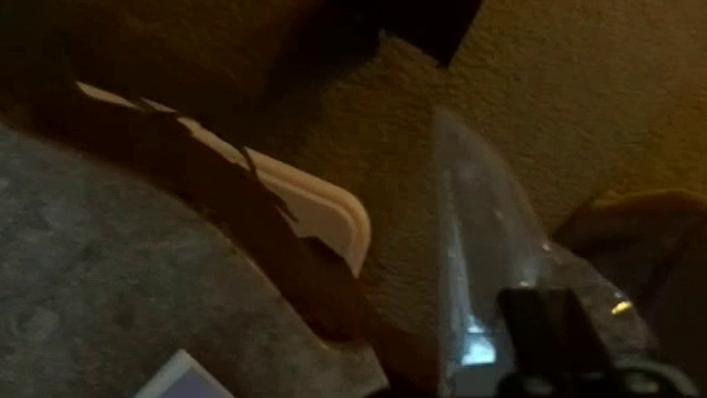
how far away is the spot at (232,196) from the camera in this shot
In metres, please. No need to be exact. The camera is 0.50 metres from the spot at (232,196).
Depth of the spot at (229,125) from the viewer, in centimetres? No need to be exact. Depth: 93 centimetres.
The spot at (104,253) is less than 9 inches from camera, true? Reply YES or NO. NO
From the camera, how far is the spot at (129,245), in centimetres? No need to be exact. Approximately 35 centimetres.
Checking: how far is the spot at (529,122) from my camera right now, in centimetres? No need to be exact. Maybe 94 centimetres.
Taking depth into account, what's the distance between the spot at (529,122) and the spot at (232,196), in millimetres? Close to 520 millimetres.
